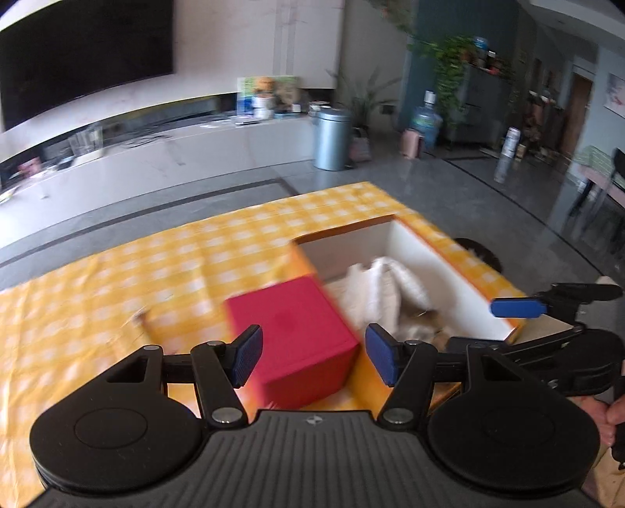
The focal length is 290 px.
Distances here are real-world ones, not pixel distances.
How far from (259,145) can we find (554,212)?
2482mm

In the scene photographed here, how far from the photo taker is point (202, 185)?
1606 millimetres

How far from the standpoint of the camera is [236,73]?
5.103 feet

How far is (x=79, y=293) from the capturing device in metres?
0.428

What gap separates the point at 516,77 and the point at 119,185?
4289mm

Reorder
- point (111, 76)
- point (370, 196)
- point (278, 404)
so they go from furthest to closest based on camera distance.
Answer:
1. point (111, 76)
2. point (370, 196)
3. point (278, 404)

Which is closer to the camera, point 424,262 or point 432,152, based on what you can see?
point 424,262

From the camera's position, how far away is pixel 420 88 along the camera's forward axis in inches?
89.26

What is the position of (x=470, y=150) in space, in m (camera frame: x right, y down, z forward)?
(1.724, -1.232, 2.746)

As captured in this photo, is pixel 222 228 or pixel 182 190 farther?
pixel 182 190

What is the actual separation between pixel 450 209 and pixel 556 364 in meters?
1.716

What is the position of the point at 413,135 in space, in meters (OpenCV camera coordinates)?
(0.786, -1.013, 2.100)

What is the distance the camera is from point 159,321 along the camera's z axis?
41.4cm

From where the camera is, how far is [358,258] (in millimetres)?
518

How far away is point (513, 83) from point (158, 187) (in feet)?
12.551

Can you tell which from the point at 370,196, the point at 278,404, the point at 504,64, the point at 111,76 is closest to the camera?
the point at 278,404

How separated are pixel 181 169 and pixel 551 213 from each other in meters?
2.844

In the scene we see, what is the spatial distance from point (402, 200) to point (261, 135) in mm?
951

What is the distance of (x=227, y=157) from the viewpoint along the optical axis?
1.663 m

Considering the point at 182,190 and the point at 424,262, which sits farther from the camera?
the point at 182,190

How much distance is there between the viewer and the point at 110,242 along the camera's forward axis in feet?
3.870

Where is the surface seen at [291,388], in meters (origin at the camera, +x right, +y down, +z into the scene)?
(-0.024, 0.126, 0.273)

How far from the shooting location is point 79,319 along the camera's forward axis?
0.387m
